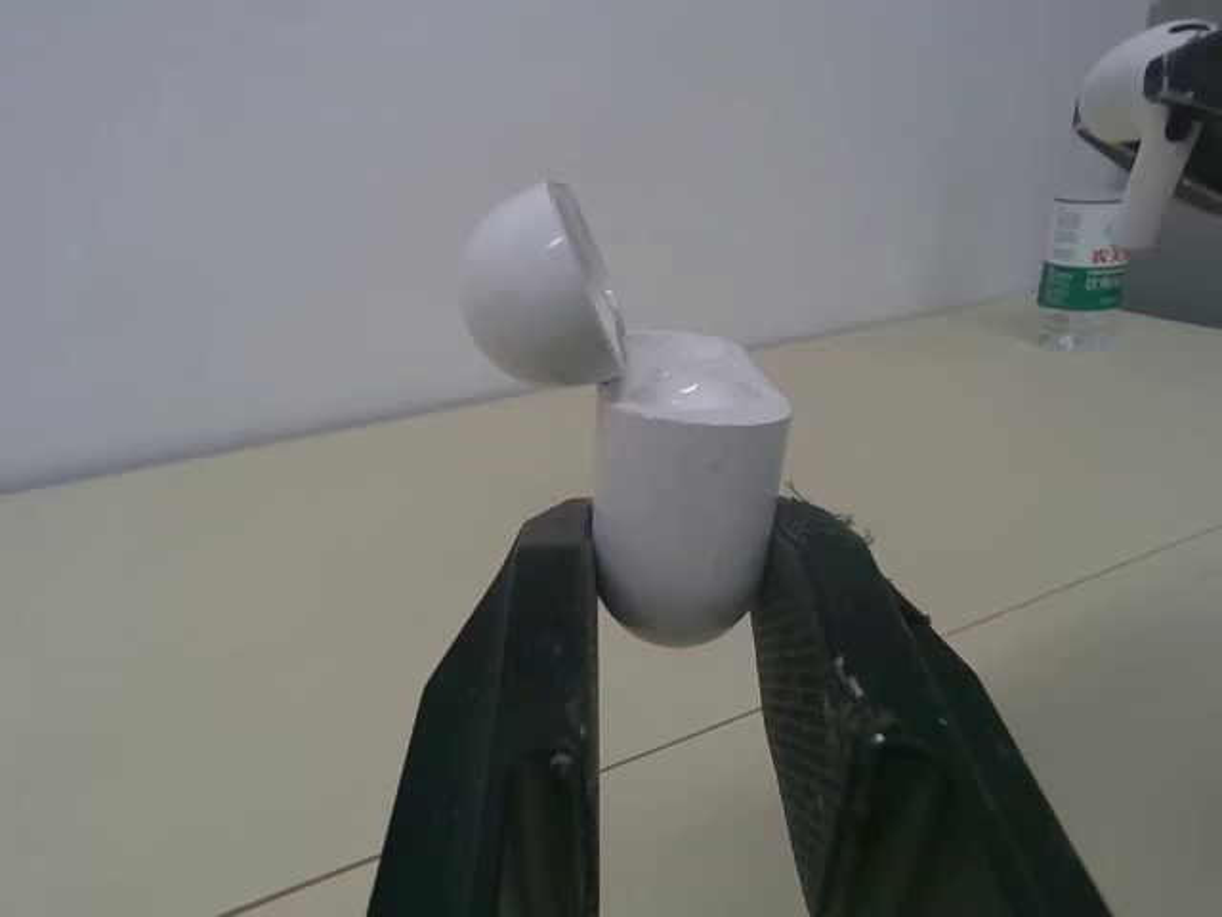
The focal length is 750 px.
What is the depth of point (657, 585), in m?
0.081
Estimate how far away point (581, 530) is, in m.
0.085
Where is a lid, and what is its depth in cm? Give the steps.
Location: (541, 314)
Endpoints: (503, 204), (566, 384)
Apparent span = sqrt((566 - 503)^2 + (384 - 204)^2) = 191 px
Actual span: about 1.9 cm
Depth = focal length * actual span / apparent span = 750 * 1.9 / 191 = 7.5 cm
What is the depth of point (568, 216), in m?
0.075
